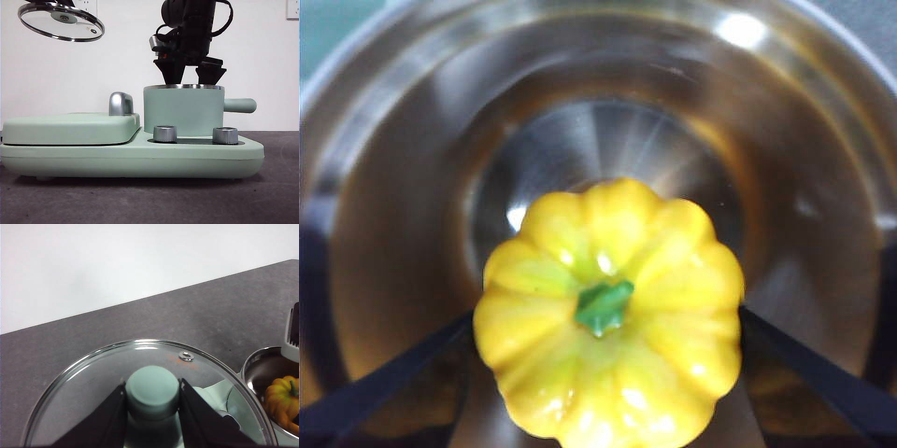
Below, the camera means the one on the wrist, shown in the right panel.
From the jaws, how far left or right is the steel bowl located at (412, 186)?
6.5 cm left
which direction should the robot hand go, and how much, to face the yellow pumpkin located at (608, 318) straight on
0.0 cm left and 1.5 cm up
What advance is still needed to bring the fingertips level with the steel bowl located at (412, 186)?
approx. 3.3 cm
